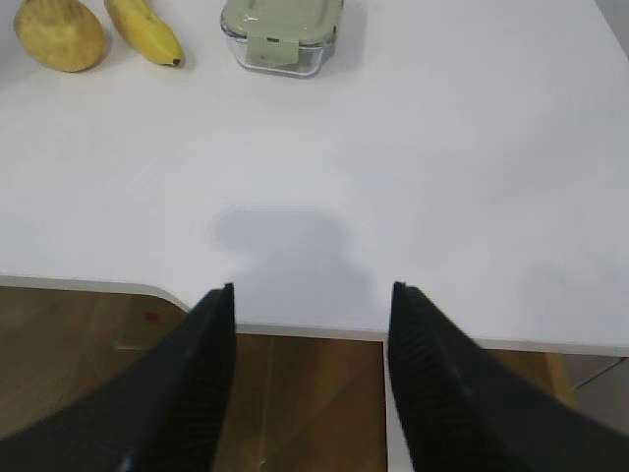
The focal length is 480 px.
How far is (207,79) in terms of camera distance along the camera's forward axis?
0.458 metres

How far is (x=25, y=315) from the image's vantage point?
4.053 feet

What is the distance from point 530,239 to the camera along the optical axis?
14.71 inches

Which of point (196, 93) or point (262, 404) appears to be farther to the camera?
point (262, 404)

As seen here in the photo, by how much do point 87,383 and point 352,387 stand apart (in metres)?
0.626

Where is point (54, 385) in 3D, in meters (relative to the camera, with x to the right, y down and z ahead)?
(-0.614, 0.394, 1.139)

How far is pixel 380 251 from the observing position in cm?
35.9

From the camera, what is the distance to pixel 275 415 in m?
1.123

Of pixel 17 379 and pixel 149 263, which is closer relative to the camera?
pixel 149 263

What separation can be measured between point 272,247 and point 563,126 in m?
0.298

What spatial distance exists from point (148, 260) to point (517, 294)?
0.861ft

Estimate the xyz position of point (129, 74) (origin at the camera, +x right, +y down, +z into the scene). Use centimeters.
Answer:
(-17.6, -13.4, 45.4)

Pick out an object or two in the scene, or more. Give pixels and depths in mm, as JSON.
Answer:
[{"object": "green-lidded lunch box", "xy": [280, 35], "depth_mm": 415}]

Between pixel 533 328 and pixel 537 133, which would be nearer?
pixel 533 328

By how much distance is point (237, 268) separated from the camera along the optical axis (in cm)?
34.2

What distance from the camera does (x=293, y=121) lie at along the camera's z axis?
17.03 inches

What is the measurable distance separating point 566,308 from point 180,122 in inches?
13.33

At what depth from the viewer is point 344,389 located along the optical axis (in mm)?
1164
